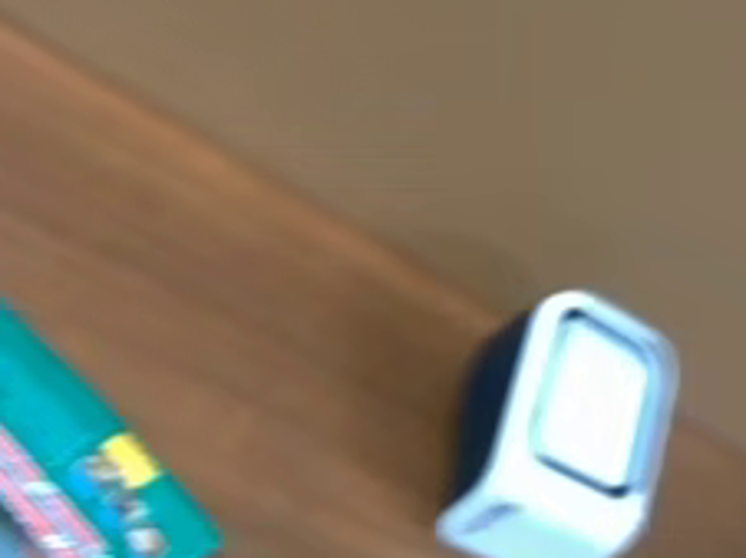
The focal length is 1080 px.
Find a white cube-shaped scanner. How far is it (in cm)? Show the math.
Location: (572, 387)
Endpoints: (464, 415), (660, 458)
Span in pixels = √((660 - 464)² + (458 - 415)²) = 201 px
True span ≈ 10.1 cm
Depth = focal length × true span / span in pixels = 1080 × 10.1 / 201 = 54.3 cm
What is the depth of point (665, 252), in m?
0.573
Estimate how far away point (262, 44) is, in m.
0.512
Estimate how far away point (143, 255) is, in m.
0.504
